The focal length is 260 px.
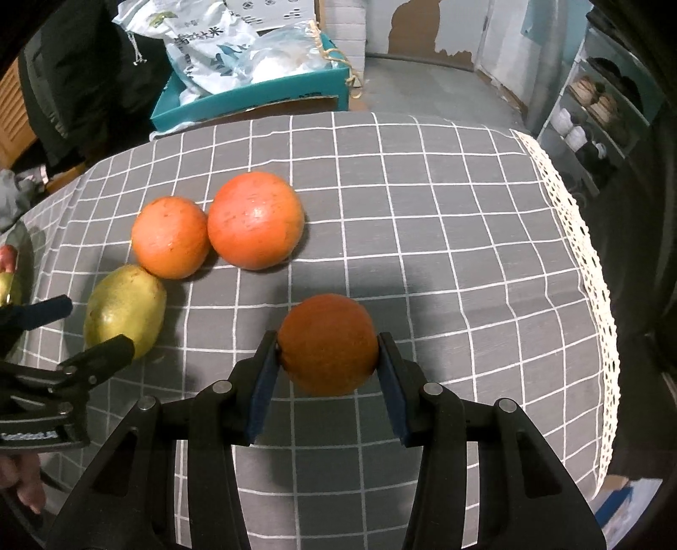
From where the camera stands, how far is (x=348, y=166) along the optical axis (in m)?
0.213

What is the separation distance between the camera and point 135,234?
0.143 m

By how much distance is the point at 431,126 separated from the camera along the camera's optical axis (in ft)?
0.685

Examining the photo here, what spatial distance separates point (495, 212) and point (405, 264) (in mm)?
102

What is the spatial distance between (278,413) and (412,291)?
0.398 ft

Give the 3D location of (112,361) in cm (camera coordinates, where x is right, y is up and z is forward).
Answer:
(-11.0, -4.5, 9.4)

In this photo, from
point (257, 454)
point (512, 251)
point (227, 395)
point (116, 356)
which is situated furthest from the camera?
point (512, 251)

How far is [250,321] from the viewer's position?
17.3 cm

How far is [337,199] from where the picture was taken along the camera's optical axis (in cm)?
20.6

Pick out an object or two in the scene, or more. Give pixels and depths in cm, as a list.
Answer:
- small dark orange [328, 345]: 9.7 cm
- mango [125, 311]: 12.5 cm

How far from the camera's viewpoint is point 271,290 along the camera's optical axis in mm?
182

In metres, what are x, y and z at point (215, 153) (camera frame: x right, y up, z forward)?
(-0.111, 0.118, 0.221)

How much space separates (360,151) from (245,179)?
0.371ft

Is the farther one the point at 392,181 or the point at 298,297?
the point at 392,181

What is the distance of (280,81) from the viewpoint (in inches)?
12.60

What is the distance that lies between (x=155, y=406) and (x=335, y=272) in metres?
0.144

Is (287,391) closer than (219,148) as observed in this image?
Yes

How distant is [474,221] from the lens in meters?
0.190
